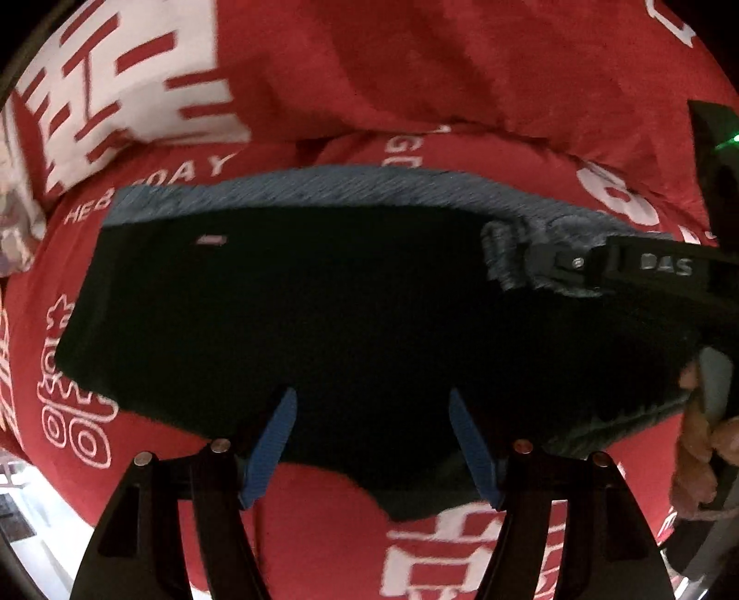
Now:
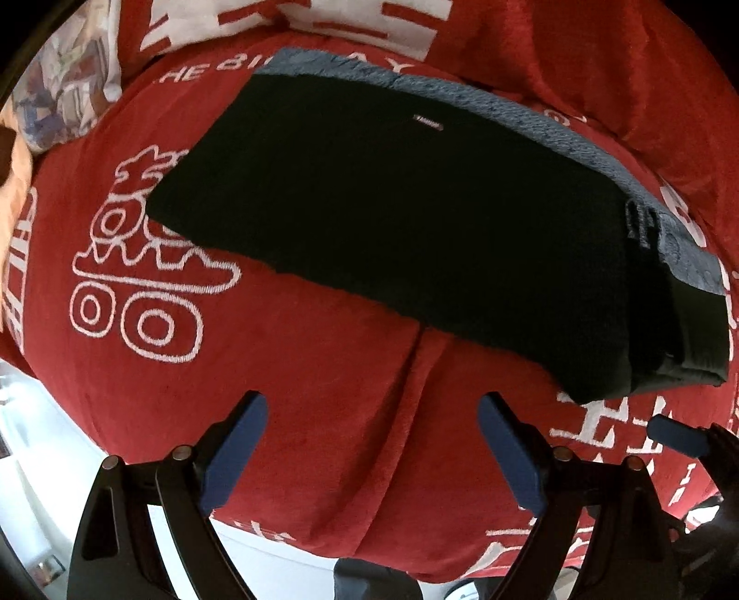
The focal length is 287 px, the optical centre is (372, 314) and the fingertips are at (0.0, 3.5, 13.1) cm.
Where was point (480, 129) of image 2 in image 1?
[272, 217]
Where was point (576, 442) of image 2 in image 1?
[432, 542]
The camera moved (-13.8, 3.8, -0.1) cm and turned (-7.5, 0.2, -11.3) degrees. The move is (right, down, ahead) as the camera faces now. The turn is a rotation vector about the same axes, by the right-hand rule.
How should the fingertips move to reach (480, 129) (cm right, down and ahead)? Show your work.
Match in image 1: (272, 217)
Lens distortion: too large to triangulate
Depth by eye ≈ 16.4 cm
Right of the camera ≈ 7.8 cm
Down from the camera ≈ -13.3 cm
Offset = (right, down, depth) − fingertips = (7.8, -13.3, 16.4) − (0.0, 3.5, 13.1) = (7.8, -16.8, 3.3) cm
Between the fingers? no
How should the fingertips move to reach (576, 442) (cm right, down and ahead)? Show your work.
Match in image 1: (432, 542)
Lens distortion: too large to triangulate
Depth by eye ≈ 15.3 cm
Right of the camera ≈ 14.8 cm
Down from the camera ≈ 9.3 cm
Offset = (right, down, depth) − fingertips = (14.8, 9.3, 15.3) − (0.0, 3.5, 13.1) = (14.8, 5.8, 2.2) cm
Between the fingers? no
